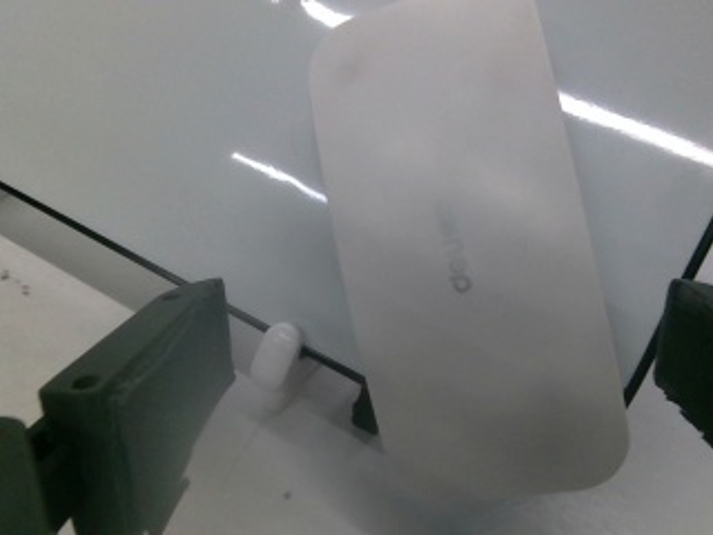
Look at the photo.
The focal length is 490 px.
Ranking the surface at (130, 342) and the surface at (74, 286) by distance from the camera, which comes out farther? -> Probably the surface at (74, 286).
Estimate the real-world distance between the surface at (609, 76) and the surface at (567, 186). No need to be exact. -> It comes to 4 cm.
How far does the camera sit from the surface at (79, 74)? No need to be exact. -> Looks like 19 cm.
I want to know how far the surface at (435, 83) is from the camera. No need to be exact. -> Close to 12 cm.
